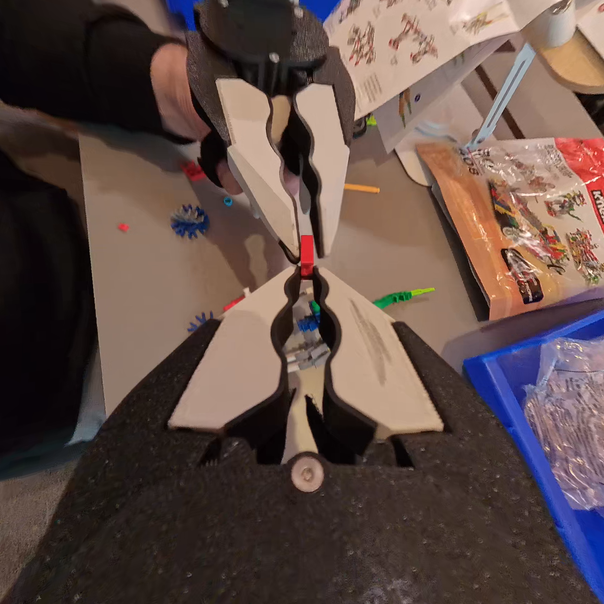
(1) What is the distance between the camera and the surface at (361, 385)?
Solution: 73 mm.
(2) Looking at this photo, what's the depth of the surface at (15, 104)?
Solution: 290 mm.
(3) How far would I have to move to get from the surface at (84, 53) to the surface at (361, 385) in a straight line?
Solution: 361 mm.
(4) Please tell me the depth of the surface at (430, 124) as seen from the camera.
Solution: 378 mm.
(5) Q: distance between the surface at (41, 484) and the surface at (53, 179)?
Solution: 901 mm.
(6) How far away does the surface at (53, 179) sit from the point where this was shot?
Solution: 365 mm.
